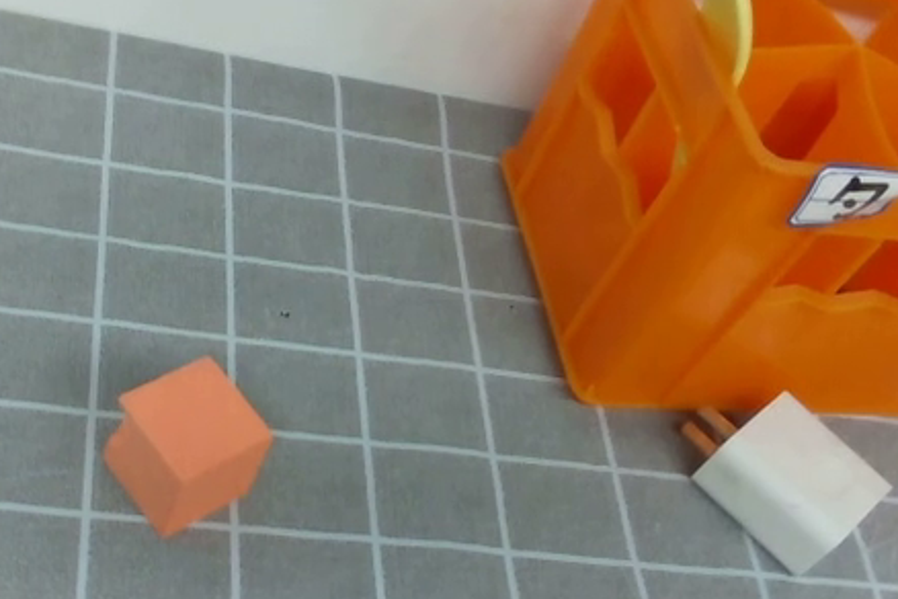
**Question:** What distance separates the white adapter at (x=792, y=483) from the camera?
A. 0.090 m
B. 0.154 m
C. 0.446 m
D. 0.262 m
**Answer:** C

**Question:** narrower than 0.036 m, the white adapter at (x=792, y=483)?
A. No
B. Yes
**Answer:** A

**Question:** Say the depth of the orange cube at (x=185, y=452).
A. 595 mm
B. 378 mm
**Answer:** B

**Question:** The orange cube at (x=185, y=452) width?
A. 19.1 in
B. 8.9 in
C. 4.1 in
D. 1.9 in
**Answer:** D

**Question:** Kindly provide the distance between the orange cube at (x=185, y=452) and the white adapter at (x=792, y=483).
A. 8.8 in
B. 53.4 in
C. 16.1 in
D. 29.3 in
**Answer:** A

